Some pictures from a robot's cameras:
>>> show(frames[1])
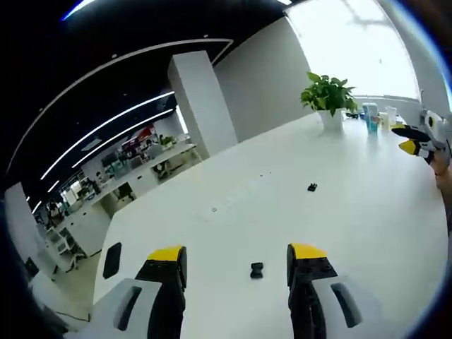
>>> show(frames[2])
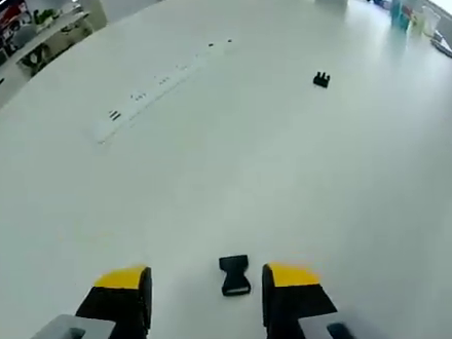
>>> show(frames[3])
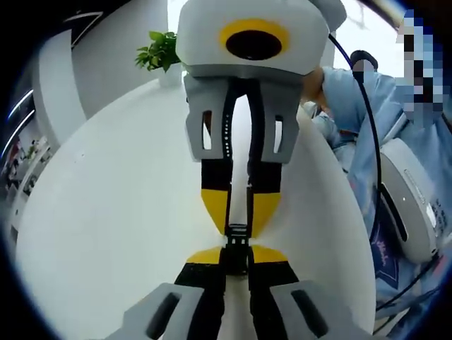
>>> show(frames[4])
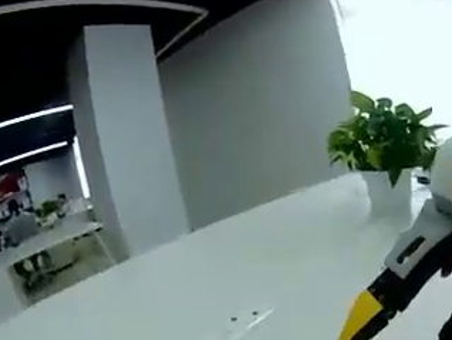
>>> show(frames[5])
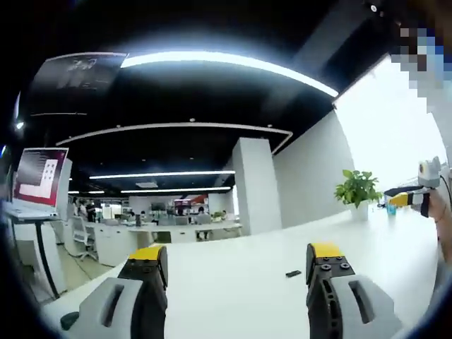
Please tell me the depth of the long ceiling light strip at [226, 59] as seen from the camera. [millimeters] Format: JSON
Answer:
{"answer_mm": 1228}
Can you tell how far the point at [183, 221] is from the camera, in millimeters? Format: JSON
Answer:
{"answer_mm": 3611}
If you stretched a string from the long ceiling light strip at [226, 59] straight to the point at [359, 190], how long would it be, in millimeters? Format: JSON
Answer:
{"answer_mm": 1668}
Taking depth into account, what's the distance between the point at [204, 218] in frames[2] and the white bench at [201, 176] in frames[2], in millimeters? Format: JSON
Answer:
{"answer_mm": 39}
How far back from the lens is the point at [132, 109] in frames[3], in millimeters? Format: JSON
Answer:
{"answer_mm": 438}
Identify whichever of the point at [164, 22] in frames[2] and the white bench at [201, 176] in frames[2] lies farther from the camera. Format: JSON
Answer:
{"answer": "point at [164, 22] in frames[2]"}
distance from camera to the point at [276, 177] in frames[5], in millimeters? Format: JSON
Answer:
{"answer_mm": 3664}
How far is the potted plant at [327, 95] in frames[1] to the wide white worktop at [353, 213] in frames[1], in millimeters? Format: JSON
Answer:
{"answer_mm": 670}
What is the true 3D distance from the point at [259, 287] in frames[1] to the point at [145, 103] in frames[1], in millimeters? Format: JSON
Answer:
{"answer_mm": 4459}
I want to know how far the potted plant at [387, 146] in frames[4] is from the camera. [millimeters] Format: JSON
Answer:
{"answer_mm": 696}
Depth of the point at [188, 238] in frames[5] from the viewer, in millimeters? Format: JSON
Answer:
{"answer_mm": 2040}
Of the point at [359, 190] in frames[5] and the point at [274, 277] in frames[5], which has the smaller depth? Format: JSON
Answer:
{"answer": "point at [274, 277] in frames[5]"}
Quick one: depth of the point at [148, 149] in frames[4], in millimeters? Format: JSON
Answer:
{"answer_mm": 2462}
